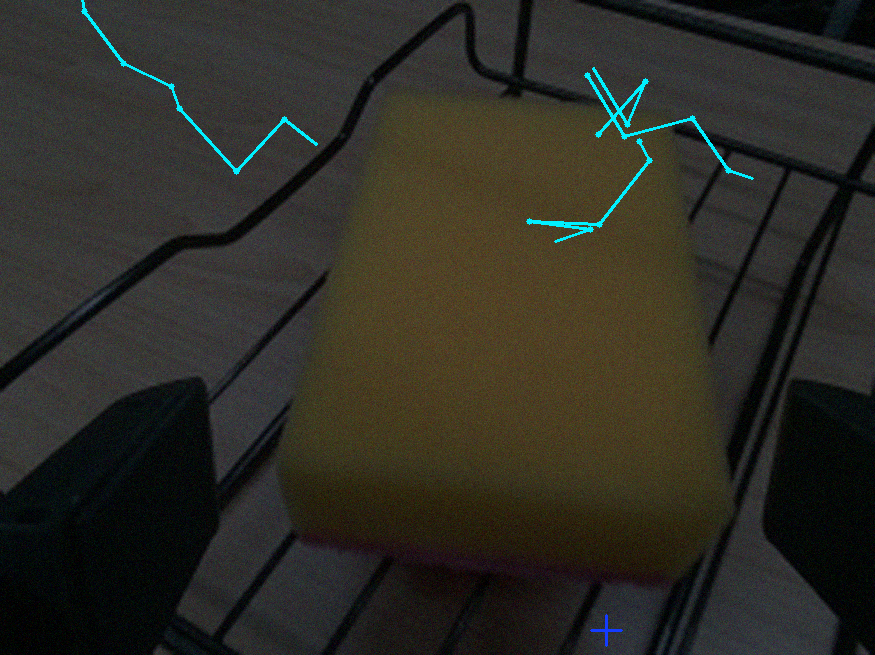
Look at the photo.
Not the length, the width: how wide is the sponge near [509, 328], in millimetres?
About 68 millimetres.
